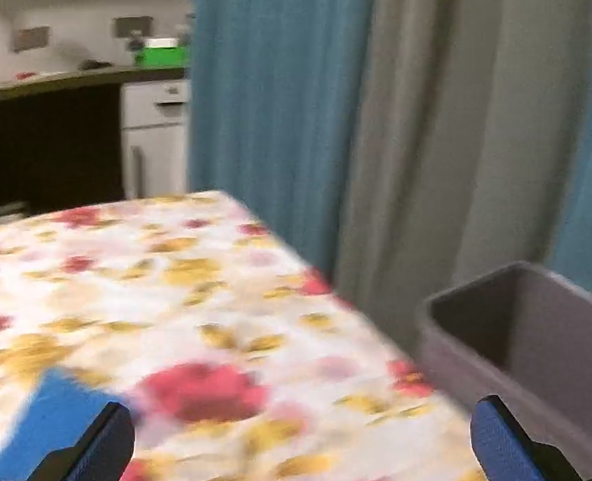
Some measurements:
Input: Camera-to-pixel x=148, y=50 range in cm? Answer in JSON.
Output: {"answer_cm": 146.5}
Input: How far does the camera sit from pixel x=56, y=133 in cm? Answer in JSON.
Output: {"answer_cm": 128.2}
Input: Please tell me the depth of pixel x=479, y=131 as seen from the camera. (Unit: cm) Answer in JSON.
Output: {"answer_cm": 45.0}
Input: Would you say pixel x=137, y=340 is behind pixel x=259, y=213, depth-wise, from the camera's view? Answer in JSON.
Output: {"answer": false}
